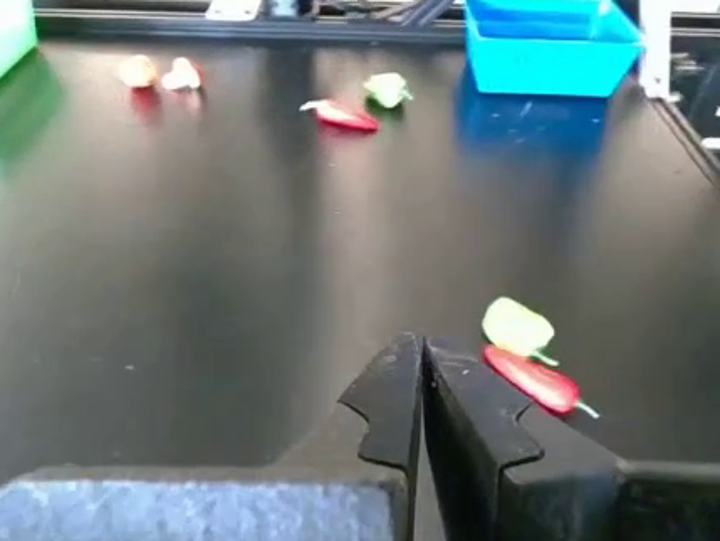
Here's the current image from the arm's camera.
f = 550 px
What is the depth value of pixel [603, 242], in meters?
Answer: About 0.363 meters from the camera.
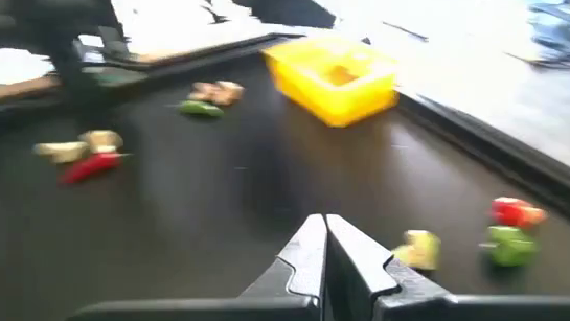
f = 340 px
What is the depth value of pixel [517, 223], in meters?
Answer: About 0.249 meters from the camera.
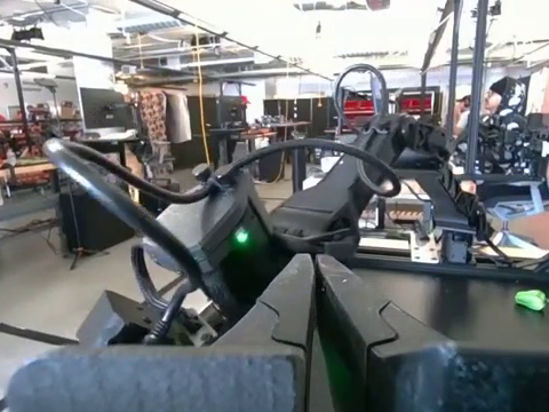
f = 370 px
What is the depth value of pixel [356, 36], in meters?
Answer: About 4.515 meters from the camera.
